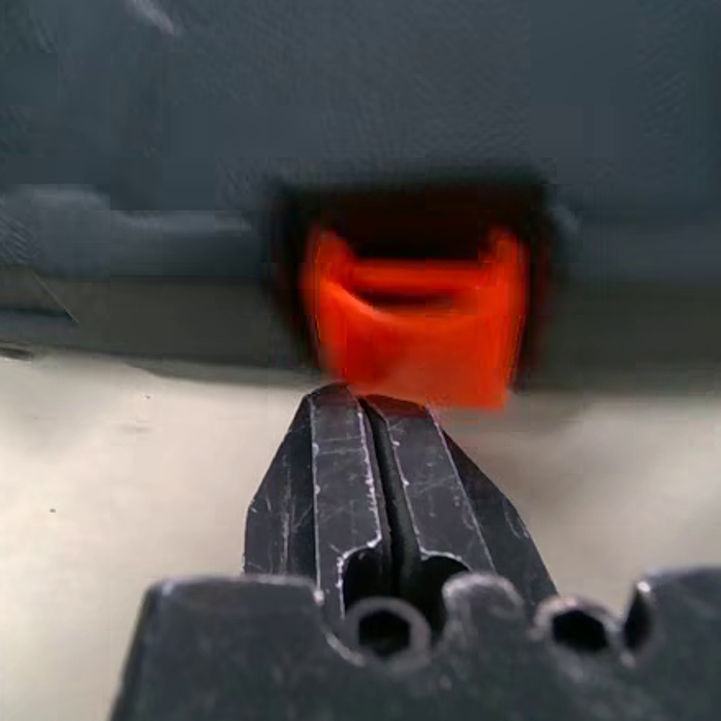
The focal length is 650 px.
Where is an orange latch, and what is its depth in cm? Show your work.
Location: (409, 329)
Edge pixels: (312, 318), (523, 318)
Apparent size = 523 − 312 = 211 px
Physical size ≈ 2.4 cm
Distance from the camera = focal length × physical size / apparent size = 650 × 2.4 / 211 = 7.4 cm
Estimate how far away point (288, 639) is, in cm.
4.9
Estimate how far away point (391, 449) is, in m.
0.073
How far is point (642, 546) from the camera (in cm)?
10.3
